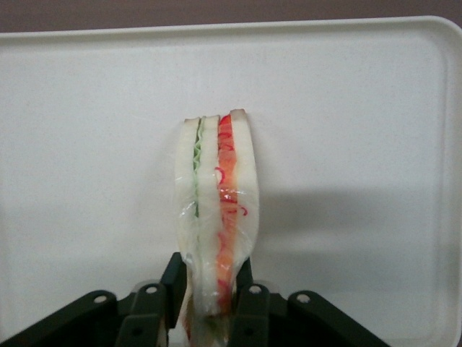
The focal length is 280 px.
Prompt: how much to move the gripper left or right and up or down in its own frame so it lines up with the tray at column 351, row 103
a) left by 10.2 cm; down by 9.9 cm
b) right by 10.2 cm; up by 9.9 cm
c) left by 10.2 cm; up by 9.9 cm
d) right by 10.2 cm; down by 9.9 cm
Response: b)

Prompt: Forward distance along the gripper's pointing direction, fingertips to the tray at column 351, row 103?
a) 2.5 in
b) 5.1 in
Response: a)

